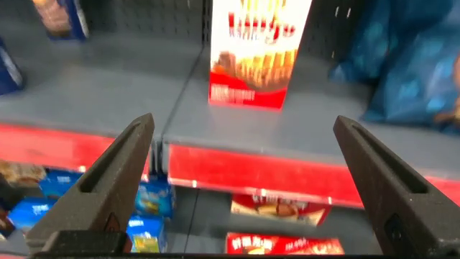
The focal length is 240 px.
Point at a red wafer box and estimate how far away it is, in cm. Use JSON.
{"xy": [259, 53], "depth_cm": 28.7}
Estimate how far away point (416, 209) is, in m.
0.070
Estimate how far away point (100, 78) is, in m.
0.344
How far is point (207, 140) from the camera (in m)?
0.268
